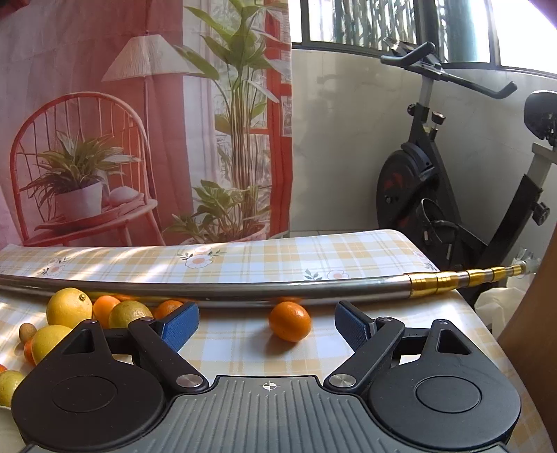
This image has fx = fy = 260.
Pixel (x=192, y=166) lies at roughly seven hundred fourteen millimetres from the camera.
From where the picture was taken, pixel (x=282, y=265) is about three hundred forty-three millimetres away.
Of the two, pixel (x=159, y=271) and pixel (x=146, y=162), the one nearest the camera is pixel (x=159, y=271).
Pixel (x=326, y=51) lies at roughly nine hundred eighty-nine millimetres from the camera.
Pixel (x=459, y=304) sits two hundred forty-eight millimetres from the camera.
